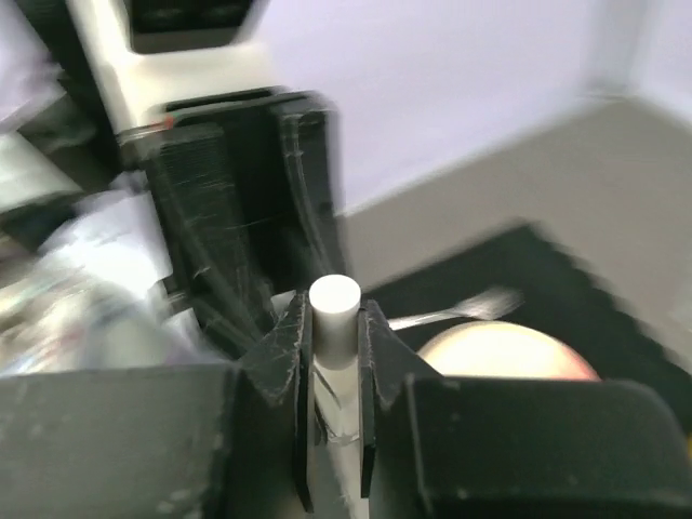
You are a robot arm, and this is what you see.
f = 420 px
Let me know the depth of pixel (593, 194). Tell me briefly. -> 0.629 m.
Can you estimate how far pixel (517, 306) is from pixel (433, 182)? Tell me briefly. -> Around 0.279 m.
Measure the straight-line distance from pixel (593, 194) to pixel (267, 26). Tell me briefly. -> Straight line: 0.533 m.
Pixel (558, 323) — depth? Answer in a sentence. -> I'd say 0.512 m.
What is the depth value of pixel (433, 182)? Tell me briefly. -> Depth: 0.729 m.
